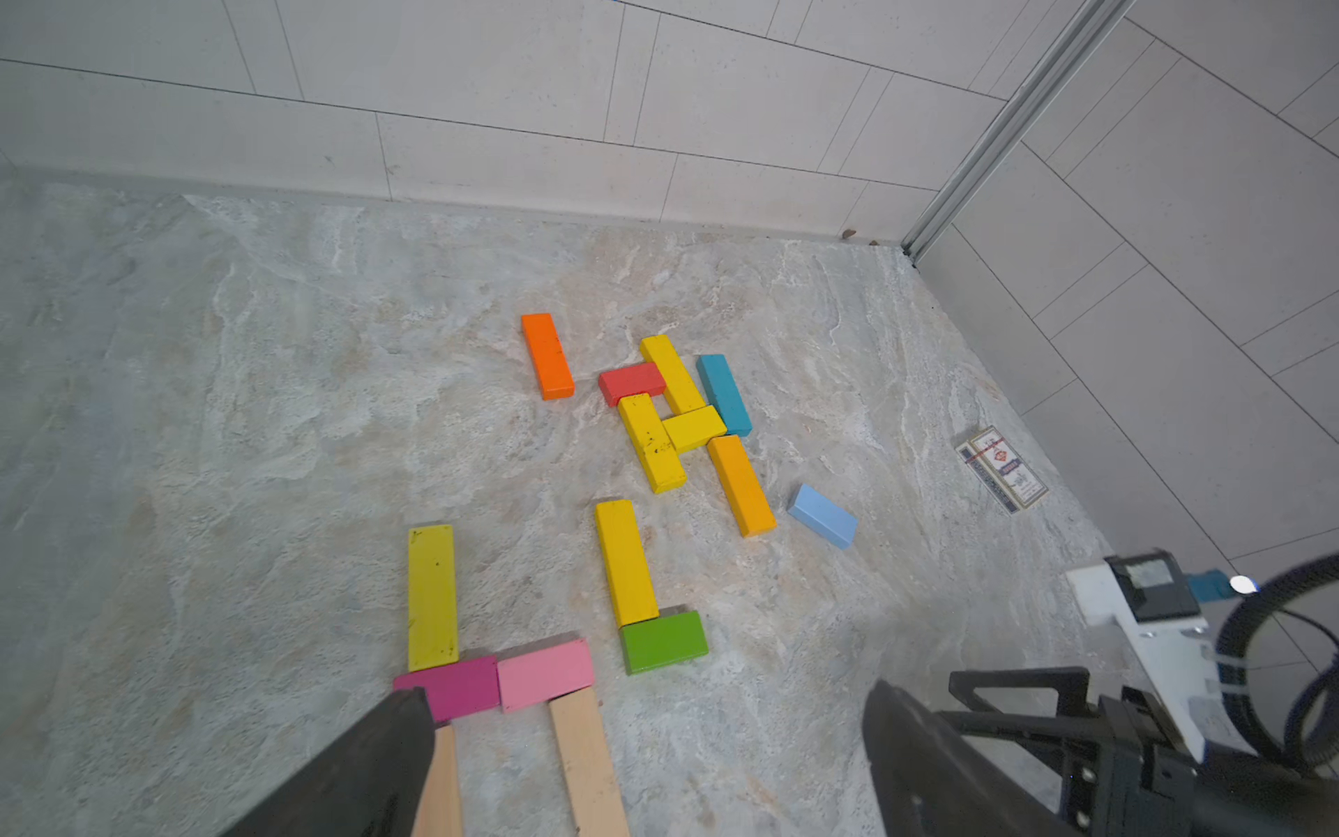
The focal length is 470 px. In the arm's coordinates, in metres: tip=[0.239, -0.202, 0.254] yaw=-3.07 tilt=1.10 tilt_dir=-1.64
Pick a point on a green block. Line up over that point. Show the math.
Green block: pixel (664, 643)
Spot straight below the gripper: (543, 758)
Gap right in the picture ≈ 0.075 m
Gap up in the picture ≈ 0.064 m
Picture right, in the arm's axes = (cos(yaw), sin(yaw)) = (cos(-3.07), sin(-3.07)) = (-0.997, -0.072)
Picture up, in the arm's axes = (-sin(yaw), cos(yaw)) = (0.072, -0.997)
Move = gap right × picture right + gap up × picture up = 0.075 × (-0.997, -0.072) + 0.064 × (0.072, -0.997) = (-0.070, -0.069) m
Target = tip + move = (0.239, -0.202) + (-0.070, -0.069) = (0.169, -0.271) m
Distance to move = √((-0.070)² + (-0.069)²) = 0.098 m
Already lined up (within 0.02 m)? 0.098 ≥ 0.02, so no
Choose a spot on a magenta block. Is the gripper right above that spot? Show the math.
Magenta block: pixel (448, 685)
Spot straight below the gripper: (543, 758)
Gap right in the picture ≈ -0.063 m
Gap up in the picture ≈ 0.035 m
Picture right, in the arm's axes = (cos(yaw), sin(yaw)) = (cos(-3.07), sin(-3.07)) = (-0.997, -0.072)
Picture up, in the arm's axes = (-sin(yaw), cos(yaw)) = (0.072, -0.997)
Move = gap right × picture right + gap up × picture up = -0.063 × (-0.997, -0.072) + 0.035 × (0.072, -0.997) = (0.065, -0.030) m
Target = tip + move = (0.239, -0.202) + (0.065, -0.030) = (0.304, -0.232) m
Distance to move = √(0.065² + (-0.030)²) = 0.072 m
Lined up (within 0.02 m)? 0.072 ≥ 0.02, so no
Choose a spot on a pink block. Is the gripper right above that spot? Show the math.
Pink block: pixel (545, 671)
Spot straight below the gripper: (543, 758)
Gap right in the picture ≈ -0.005 m
Gap up in the picture ≈ 0.044 m
Picture right, in the arm's axes = (cos(yaw), sin(yaw)) = (cos(-3.07), sin(-3.07)) = (-0.997, -0.072)
Picture up, in the arm's axes = (-sin(yaw), cos(yaw)) = (0.072, -0.997)
Move = gap right × picture right + gap up × picture up = -0.005 × (-0.997, -0.072) + 0.044 × (0.072, -0.997) = (0.008, -0.044) m
Target = tip + move = (0.239, -0.202) + (0.008, -0.044) = (0.247, -0.246) m
Distance to move = √(0.008² + (-0.044)²) = 0.045 m
Lined up (within 0.02 m)? 0.045 ≥ 0.02, so no
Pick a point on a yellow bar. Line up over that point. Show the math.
Yellow bar: pixel (625, 563)
Spot straight below the gripper: (543, 758)
Gap right in the picture ≈ 0.045 m
Gap up in the picture ≈ 0.117 m
Picture right, in the arm's axes = (cos(yaw), sin(yaw)) = (cos(-3.07), sin(-3.07)) = (-0.997, -0.072)
Picture up, in the arm's axes = (-sin(yaw), cos(yaw)) = (0.072, -0.997)
Move = gap right × picture right + gap up × picture up = 0.045 × (-0.997, -0.072) + 0.117 × (0.072, -0.997) = (-0.036, -0.120) m
Target = tip + move = (0.239, -0.202) + (-0.036, -0.120) = (0.203, -0.322) m
Distance to move = √((-0.036)² + (-0.120)²) = 0.125 m
Already lined up (within 0.02 m)? 0.125 ≥ 0.02, so no
